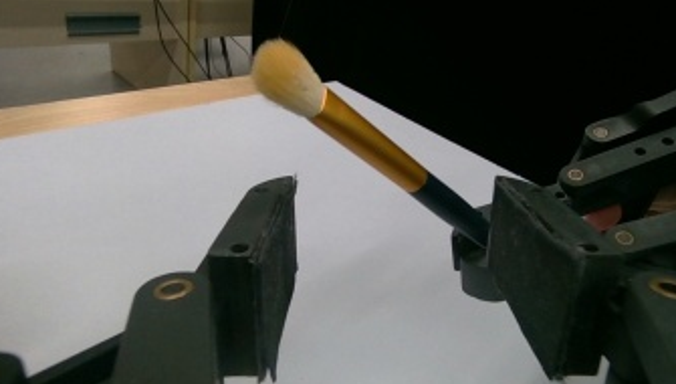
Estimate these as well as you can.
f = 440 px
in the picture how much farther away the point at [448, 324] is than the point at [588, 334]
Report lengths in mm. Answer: 193 millimeters.
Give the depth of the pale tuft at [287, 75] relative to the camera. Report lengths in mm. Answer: 75 millimeters.
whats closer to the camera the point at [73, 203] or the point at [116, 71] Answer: The point at [73, 203].
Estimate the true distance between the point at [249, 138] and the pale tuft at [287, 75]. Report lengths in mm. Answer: 345 millimeters.
